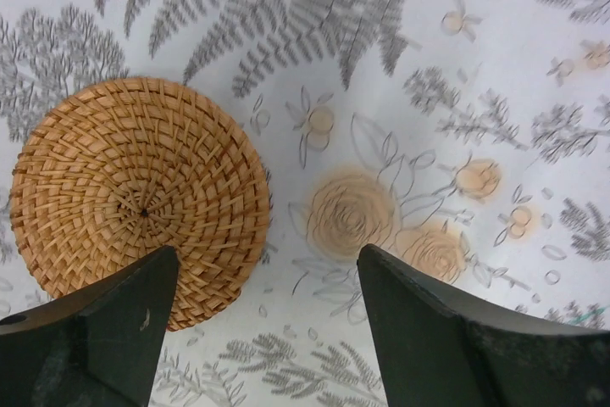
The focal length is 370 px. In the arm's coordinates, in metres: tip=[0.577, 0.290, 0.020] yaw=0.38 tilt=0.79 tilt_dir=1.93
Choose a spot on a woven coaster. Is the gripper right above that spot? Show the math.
Woven coaster: pixel (140, 177)
Going straight down, the gripper lands at: (267, 248)
Error right in the image ~ -0.053 m
Error up in the image ~ 0.031 m
Image right, in the arm's axes = (cos(yaw), sin(yaw)) = (cos(0.38), sin(0.38)) = (0.929, 0.371)
Image up, in the arm's axes = (-sin(yaw), cos(yaw)) = (-0.371, 0.929)
Move = error right * image right + error up * image up = -0.053 * (0.929, 0.371) + 0.031 * (-0.371, 0.929) = (-0.061, 0.009) m
Target = tip + move = (0.577, 0.290) + (-0.061, 0.009) = (0.516, 0.299) m
Length of the move = sqrt((-0.061)**2 + 0.009**2) = 0.062 m
Lined up (within 0.02 m)? 0.062 >= 0.02, so no
